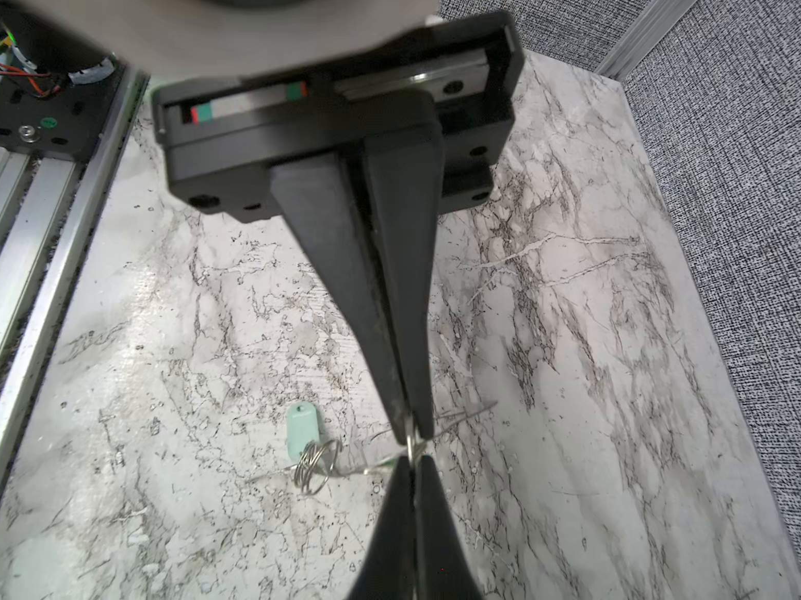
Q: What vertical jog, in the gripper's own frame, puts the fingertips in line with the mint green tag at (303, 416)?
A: Down 5.1 in.
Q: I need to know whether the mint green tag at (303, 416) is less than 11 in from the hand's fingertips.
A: Yes.
